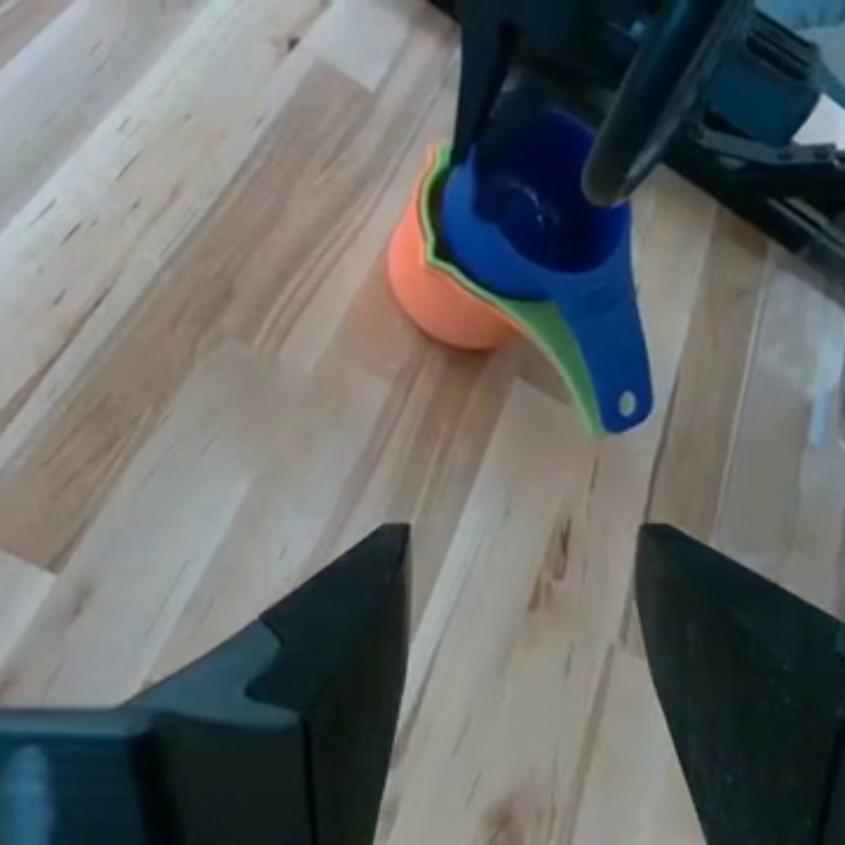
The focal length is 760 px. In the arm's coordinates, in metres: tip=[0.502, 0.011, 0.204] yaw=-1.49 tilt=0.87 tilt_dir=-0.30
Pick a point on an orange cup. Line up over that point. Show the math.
Orange cup: at (442, 306)
Where the gripper would land: (270, 700)
Gap right in the image ~ 0.052 m
Gap up in the image ~ 0.168 m
Image right, in the arm's axes = (cos(yaw), sin(yaw)) = (cos(-1.49), sin(-1.49)) = (0.081, -0.997)
Image up, in the arm's axes = (-sin(yaw), cos(yaw)) = (0.997, 0.081)
Move = gap right * image right + gap up * image up = 0.052 * (0.081, -0.997) + 0.168 * (0.997, 0.081) = (0.172, -0.038) m
Target = tip + move = (0.502, 0.011) + (0.172, -0.038) = (0.674, -0.027) m
Length of the move = sqrt(0.172**2 + (-0.038)**2) = 0.176 m
Lined up already (within 0.02 m)? 0.176 >= 0.02, so no
